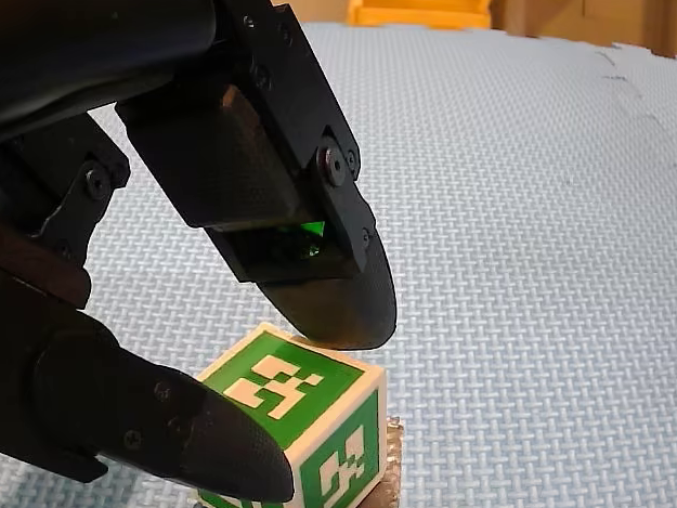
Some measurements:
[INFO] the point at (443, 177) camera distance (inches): 11.2
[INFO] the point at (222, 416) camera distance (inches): 4.1
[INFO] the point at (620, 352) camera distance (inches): 7.9
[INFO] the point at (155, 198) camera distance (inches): 10.8
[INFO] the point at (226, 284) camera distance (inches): 9.0
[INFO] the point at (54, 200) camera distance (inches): 4.7
